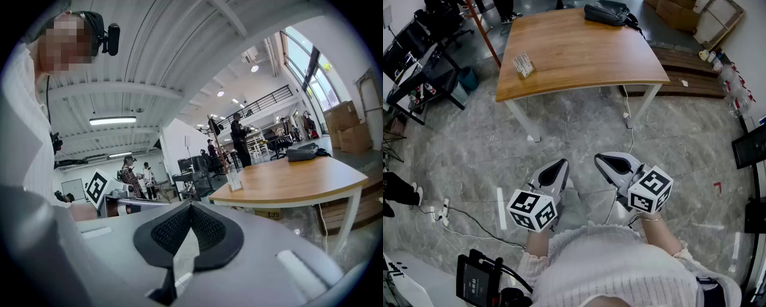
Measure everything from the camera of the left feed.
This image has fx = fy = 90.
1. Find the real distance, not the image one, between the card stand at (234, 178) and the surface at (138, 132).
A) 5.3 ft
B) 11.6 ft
B)
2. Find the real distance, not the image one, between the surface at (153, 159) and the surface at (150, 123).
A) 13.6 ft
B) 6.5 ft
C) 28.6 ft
B)
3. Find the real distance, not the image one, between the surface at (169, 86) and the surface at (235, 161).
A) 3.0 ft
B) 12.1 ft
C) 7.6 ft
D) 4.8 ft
B)
